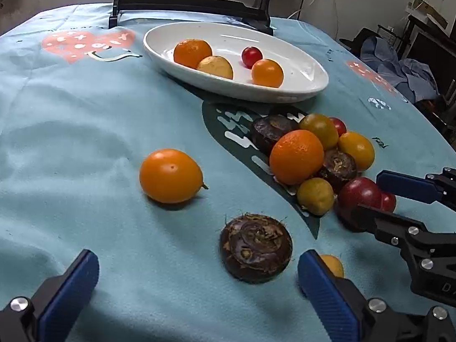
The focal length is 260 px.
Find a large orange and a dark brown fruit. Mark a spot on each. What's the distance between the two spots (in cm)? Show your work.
Large orange: at (297, 154), depth ~ 17.1 cm
Dark brown fruit: at (256, 245), depth ~ 13.4 cm
Gap in the image plane ~ 6.6 cm
Depth gap = 17.1 - 13.4 = 3.7 cm
Straight-line distance = sqrt(gap in the image plane**2 + depth gap**2) = sqrt(6.6**2 + 3.7**2) = 7.6 cm
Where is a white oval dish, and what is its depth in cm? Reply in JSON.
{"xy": [305, 77], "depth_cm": 33.3}
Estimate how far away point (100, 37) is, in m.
0.352
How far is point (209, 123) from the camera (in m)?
0.230
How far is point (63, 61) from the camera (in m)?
0.282
